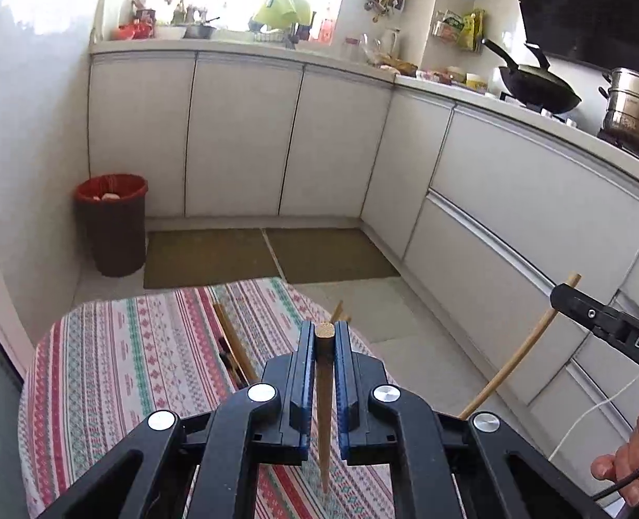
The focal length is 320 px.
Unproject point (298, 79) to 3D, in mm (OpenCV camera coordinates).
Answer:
(-83, -668, 1062)

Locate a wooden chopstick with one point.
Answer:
(324, 413)

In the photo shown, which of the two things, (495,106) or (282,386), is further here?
(495,106)

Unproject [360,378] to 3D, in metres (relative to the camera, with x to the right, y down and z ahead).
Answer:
(0.012, 0.034, 0.088)

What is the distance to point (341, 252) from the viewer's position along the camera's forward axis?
139.0cm

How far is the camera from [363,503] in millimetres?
334

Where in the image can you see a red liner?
[130,187]

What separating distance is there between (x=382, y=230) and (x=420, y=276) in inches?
12.00

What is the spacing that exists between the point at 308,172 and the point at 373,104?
401 mm

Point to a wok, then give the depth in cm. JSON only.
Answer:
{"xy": [538, 90], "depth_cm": 76.1}

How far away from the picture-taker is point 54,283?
2.202 feet

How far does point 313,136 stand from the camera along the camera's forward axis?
1223 millimetres

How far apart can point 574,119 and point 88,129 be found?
6.137 ft

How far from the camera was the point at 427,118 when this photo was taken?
1.04 metres

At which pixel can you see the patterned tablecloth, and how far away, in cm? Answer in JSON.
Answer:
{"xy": [118, 371], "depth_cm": 42.4}

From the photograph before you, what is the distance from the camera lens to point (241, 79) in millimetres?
993

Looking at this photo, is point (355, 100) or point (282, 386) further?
point (355, 100)

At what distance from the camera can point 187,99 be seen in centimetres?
96.3

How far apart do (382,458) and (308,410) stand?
23 millimetres

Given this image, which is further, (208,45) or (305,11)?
(305,11)

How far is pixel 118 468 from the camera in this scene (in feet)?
0.16
